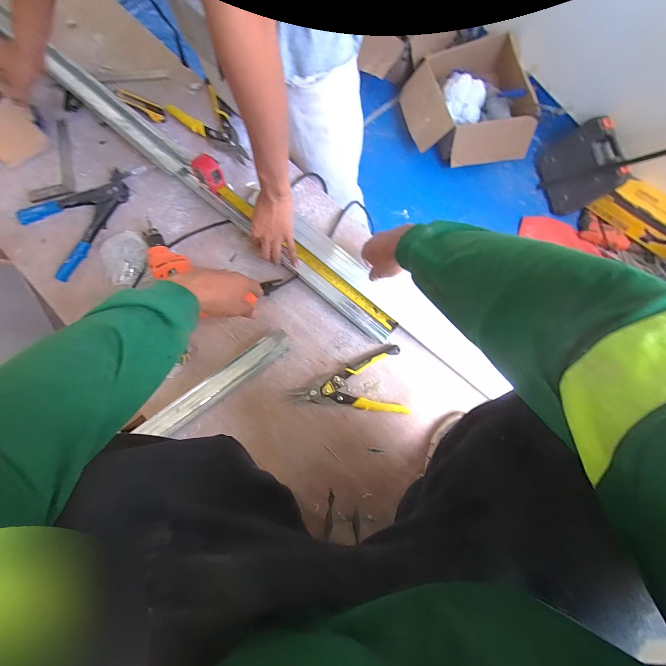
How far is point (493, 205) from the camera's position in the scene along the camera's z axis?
1409 mm

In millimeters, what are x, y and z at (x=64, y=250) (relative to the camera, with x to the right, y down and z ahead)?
(-596, -184, 693)

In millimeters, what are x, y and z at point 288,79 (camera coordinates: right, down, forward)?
(-74, -424, 522)

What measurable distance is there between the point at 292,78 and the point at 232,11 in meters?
0.238

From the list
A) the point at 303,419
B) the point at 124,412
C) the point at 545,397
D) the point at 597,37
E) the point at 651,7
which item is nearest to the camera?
the point at 545,397

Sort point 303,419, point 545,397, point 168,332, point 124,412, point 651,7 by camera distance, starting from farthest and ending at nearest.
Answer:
point 651,7 > point 303,419 > point 168,332 > point 124,412 > point 545,397

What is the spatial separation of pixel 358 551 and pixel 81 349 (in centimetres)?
30.0

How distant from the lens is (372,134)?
1.397 m

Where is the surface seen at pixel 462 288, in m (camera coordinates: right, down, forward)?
(0.137, -0.048, 0.331)

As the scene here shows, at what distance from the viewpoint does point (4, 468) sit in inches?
7.65

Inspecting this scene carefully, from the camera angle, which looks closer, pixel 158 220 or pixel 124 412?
pixel 124 412

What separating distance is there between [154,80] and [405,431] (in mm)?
979

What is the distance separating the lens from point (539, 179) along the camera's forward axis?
4.548 feet

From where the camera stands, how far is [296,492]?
24.15 inches

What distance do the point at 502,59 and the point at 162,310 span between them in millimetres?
1673

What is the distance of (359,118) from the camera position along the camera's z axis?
66.1 cm

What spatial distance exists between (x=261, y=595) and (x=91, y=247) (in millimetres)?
745

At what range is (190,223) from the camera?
690mm

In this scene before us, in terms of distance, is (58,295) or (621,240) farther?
(621,240)

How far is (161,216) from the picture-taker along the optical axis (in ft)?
2.271

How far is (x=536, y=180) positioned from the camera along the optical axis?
1.394m

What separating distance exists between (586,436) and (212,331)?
24.44 inches

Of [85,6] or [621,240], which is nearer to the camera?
[85,6]
